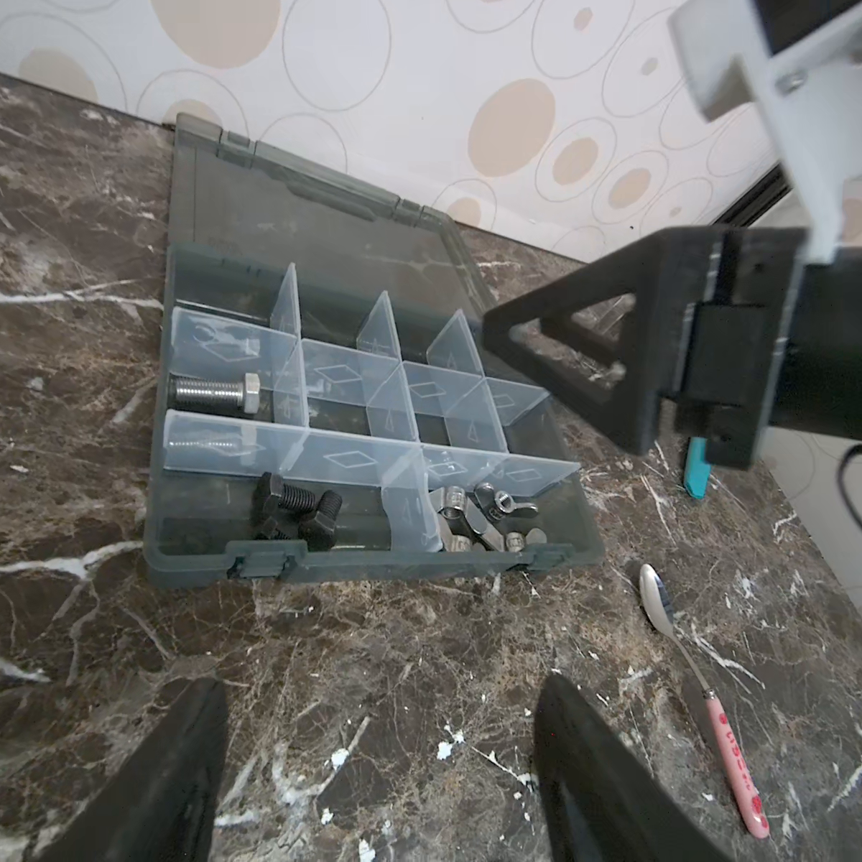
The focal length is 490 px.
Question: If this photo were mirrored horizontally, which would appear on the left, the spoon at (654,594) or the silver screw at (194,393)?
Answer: the spoon

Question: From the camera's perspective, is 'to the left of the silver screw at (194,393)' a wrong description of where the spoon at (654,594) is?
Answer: yes

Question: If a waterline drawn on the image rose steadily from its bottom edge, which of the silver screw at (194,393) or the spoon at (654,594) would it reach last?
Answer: the silver screw

